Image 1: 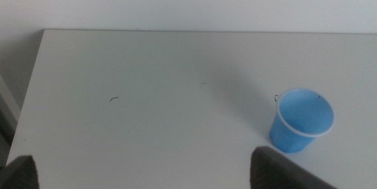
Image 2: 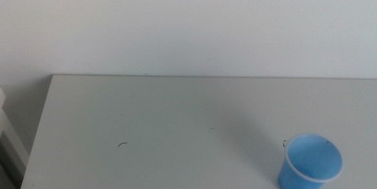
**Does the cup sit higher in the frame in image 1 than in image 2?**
yes

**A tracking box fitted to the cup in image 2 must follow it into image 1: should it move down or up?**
up

